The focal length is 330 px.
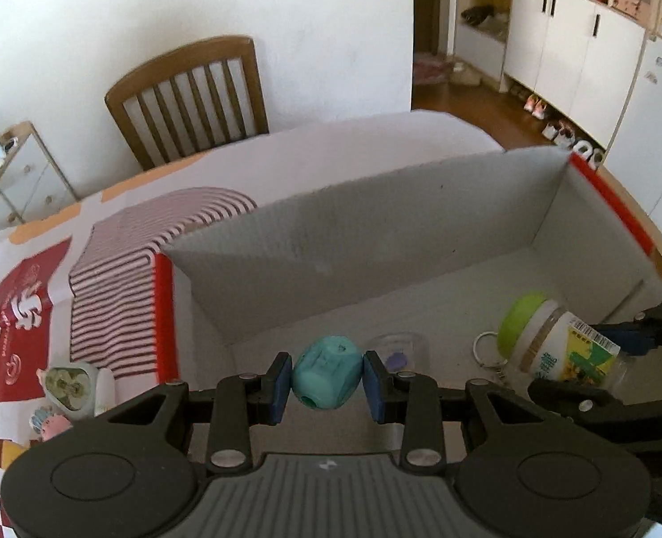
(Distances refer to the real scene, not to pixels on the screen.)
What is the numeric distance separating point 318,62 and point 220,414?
1.07 meters

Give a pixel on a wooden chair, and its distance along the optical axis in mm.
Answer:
[188, 99], 853 mm

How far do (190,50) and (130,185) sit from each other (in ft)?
2.02

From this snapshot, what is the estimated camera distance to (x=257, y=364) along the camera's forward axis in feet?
0.73

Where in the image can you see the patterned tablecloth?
(32,313)

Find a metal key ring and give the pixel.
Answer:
[488,349]

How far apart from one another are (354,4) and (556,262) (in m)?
0.96

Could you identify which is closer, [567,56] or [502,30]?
[567,56]

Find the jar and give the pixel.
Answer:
(552, 340)

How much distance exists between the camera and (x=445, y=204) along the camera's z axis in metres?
0.20

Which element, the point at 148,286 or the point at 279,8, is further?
the point at 279,8

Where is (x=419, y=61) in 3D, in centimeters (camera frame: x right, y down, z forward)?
(71.4, -168.0, 224.7)

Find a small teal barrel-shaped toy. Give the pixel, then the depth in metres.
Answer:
[328, 378], 0.136 metres

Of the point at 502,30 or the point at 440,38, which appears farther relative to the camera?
the point at 440,38

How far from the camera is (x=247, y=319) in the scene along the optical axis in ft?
0.72

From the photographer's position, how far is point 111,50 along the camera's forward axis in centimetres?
63.5

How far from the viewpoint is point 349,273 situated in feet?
0.72

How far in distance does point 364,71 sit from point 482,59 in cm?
173.2

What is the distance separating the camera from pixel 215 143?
3.248 ft

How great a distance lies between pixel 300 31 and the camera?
2.632ft

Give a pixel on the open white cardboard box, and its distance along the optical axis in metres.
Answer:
(374, 233), 0.198 metres

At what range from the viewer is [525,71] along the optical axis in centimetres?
162.5

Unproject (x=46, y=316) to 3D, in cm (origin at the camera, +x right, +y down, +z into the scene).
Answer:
(-30.7, 4.8, 26.0)
